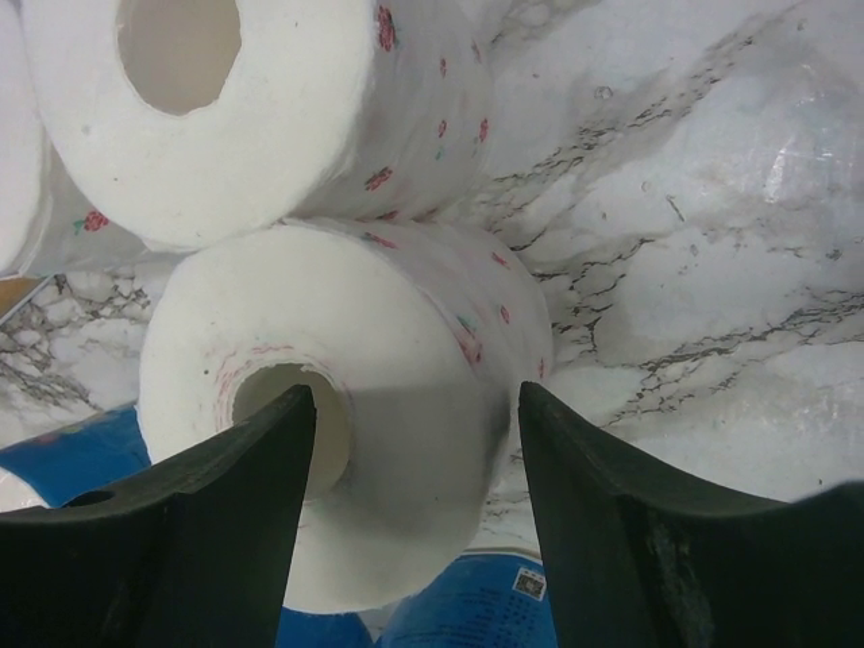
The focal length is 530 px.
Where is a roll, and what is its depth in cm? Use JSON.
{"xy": [208, 120], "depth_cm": 13.3}
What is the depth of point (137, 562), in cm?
6.0
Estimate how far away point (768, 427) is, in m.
0.205
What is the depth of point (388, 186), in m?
0.161
